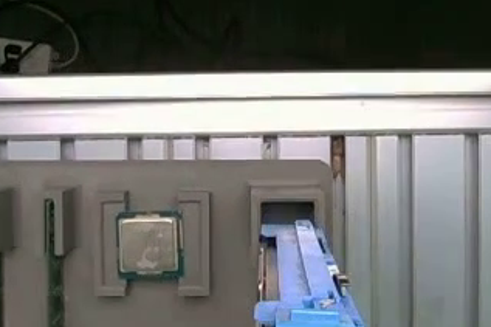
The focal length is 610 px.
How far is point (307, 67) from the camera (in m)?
1.193
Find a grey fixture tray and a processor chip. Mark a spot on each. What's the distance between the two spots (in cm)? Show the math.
Grey fixture tray: at (225, 194), depth ≈ 35.5 cm
Processor chip: at (149, 244), depth ≈ 34.2 cm
Difference across the image ≈ 4.9 cm
Depth difference = 35.5 - 34.2 = 1.3 cm
Total distance = √(difference across the image² + depth difference²) = √(4.9² + 1.3²) = 5.1 cm
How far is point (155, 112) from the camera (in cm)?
36.2
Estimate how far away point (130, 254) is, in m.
0.343
